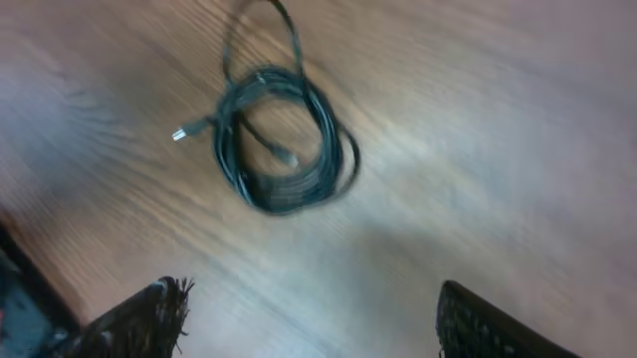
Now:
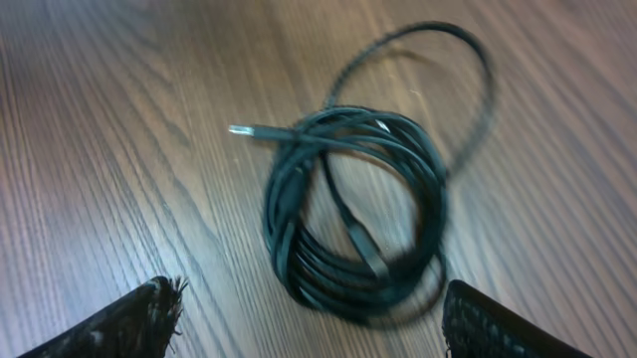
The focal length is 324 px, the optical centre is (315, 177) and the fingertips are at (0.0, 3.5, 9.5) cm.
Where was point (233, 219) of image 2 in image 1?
[215, 193]
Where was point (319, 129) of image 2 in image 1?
[229, 104]
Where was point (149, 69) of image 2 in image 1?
[119, 137]
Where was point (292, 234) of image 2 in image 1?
[248, 179]
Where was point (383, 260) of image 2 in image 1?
[313, 163]
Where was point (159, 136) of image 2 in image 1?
[147, 173]
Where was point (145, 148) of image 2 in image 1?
[144, 184]
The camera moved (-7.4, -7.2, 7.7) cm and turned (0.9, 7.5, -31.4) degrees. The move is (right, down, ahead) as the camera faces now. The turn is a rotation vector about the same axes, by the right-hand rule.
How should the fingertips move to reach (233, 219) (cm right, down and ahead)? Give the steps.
In image 1: (215, 193)
Lens distortion: small
With the camera's turn undone = (215, 193) rotated by (-0.9, -7.5, 31.4) degrees = (174, 130)
Shift in y = 130 - 219 = -89 px
Pixels from centre = 130 - 177 = -47 px
Depth = (focal length * move down - pixels from centre * move ahead) / shift = (324 * (-7.2) - (-47) * 7.7) / (-89) = (-2332.8 - (-361.9)) / (-89) = -1970.9 / (-89) = 22.1 cm
Right of the camera = (x - centre x) * depth / focal length = (233 - 315) * 22.1 / 324 = -5.6 cm
Down from the camera = (y - centre y) * depth / focal length = (219 - 177) * 22.1 / 324 = 2.9 cm
Offset = (right, down, depth) - fingertips = (-5.6, 2.9, 22.1) - (0.0, 3.5, 9.5) = (-5.6, -0.6, 12.6) cm
Between the fingers? no
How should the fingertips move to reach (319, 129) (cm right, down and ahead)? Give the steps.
In image 1: (229, 104)
Lens distortion: small
With the camera's turn undone = (229, 104) rotated by (-0.9, -7.5, 31.4) degrees = (236, 60)
Shift in x = 236 - 319 = -83 px
Pixels from centre = 236 - 315 = -79 px
Depth = (focal length * move right - pixels from centre * move ahead) / shift = (324 * (-7.4) - (-79) * 7.7) / (-83) = (-2397.6 - (-608.3)) / (-83) = -1789.3 / (-83) = 21.6 cm
Right of the camera = (x - centre x) * depth / focal length = (319 - 315) * 21.6 / 324 = 0.3 cm
Down from the camera = (y - centre y) * depth / focal length = (129 - 177) * 21.6 / 324 = -3.2 cm
Offset = (right, down, depth) - fingertips = (0.3, -3.2, 21.6) - (0.0, 3.5, 9.5) = (0.3, -6.7, 12.1) cm
Between the fingers? no
